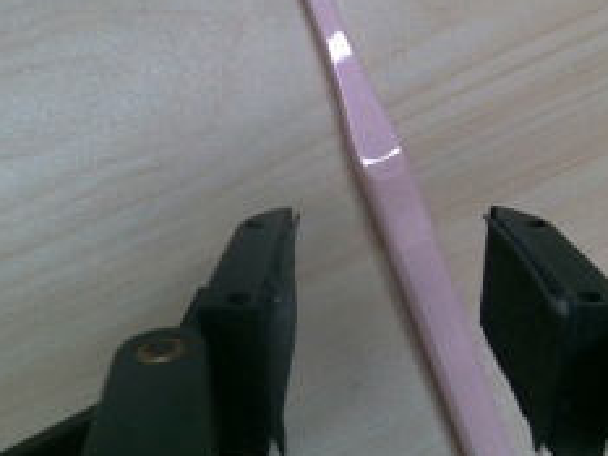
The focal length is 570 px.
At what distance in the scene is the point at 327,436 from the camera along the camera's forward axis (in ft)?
0.472

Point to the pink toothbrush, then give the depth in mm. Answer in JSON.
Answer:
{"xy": [397, 201], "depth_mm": 142}

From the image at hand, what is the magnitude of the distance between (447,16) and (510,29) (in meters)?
0.019

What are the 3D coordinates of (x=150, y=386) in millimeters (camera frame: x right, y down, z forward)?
(-17, 18, 65)

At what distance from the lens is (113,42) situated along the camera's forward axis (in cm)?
12.6

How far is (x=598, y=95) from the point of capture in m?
0.155

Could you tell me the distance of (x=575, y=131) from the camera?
0.154 meters

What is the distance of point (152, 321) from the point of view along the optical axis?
133mm

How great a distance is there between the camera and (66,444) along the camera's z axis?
66 mm

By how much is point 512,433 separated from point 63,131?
0.457 feet

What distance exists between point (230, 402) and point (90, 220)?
6.9 cm

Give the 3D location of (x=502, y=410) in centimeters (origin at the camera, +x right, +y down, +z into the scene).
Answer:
(5.5, 5.1, 15.5)

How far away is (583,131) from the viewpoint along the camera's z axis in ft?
0.508

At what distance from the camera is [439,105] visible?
0.145 m

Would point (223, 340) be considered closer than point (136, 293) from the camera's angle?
Yes

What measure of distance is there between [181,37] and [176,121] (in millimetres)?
19

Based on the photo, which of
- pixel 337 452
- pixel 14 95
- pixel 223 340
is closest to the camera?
pixel 223 340
